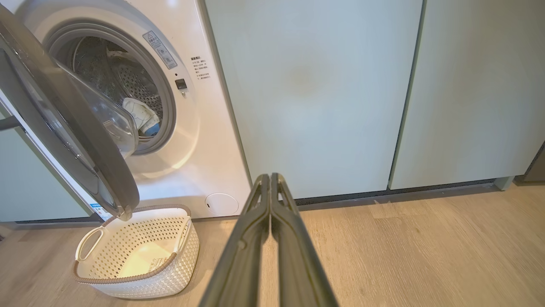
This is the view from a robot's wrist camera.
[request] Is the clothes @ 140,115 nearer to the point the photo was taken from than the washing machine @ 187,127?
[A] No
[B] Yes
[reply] A
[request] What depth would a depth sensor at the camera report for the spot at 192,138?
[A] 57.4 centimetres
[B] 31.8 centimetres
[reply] A
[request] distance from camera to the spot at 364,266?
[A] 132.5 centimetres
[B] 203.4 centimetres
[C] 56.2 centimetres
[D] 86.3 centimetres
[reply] C
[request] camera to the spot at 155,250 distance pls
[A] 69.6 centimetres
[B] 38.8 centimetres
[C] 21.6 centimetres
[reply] A
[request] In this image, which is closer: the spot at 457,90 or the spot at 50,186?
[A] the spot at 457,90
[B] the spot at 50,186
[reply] A
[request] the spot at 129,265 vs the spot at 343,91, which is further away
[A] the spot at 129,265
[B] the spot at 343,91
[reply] A
